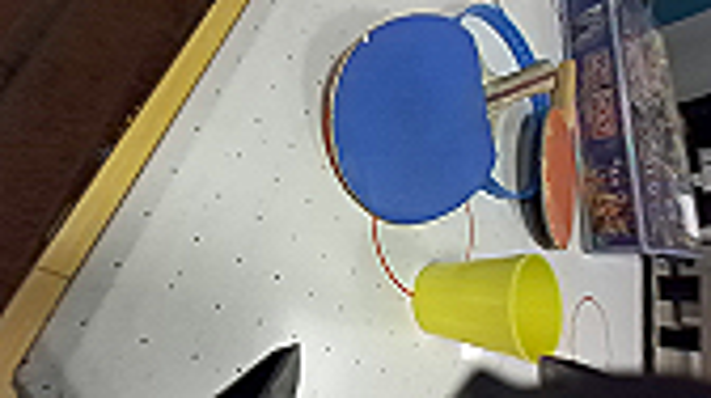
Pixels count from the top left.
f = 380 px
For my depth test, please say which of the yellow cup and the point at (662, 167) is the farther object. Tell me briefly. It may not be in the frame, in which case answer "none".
The point at (662, 167) is more distant.
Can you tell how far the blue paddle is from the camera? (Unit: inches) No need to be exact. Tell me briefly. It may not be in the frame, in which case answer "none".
It's 11 inches away.
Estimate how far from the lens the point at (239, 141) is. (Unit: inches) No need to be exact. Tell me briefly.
I'd estimate 9 inches.
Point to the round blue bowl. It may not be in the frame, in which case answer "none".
none
